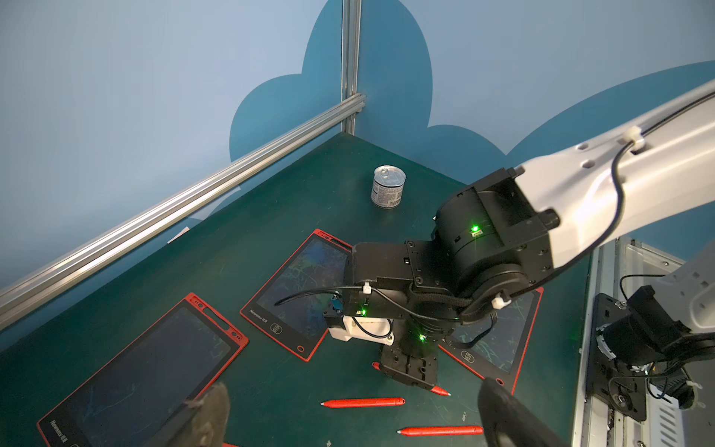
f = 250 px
finger-to-stylus seen at (383,401) gap: 298 millimeters
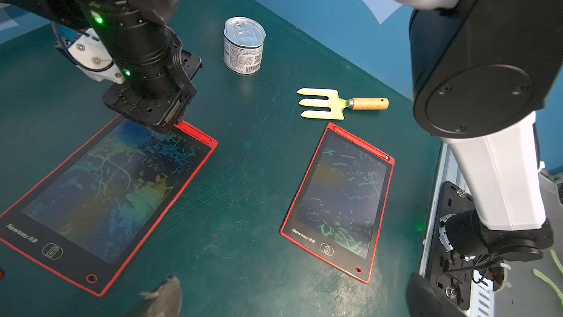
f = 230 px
finger-to-can gap: 395 millimeters
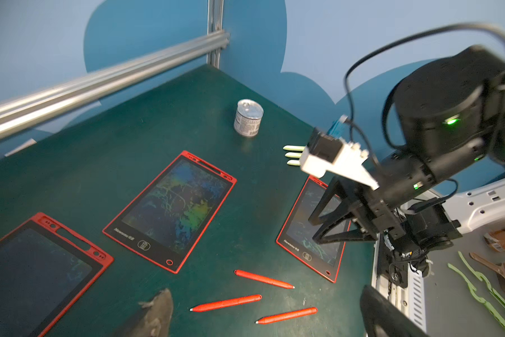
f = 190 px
finger-to-stylus seen at (240,273) gap: 266 millimeters
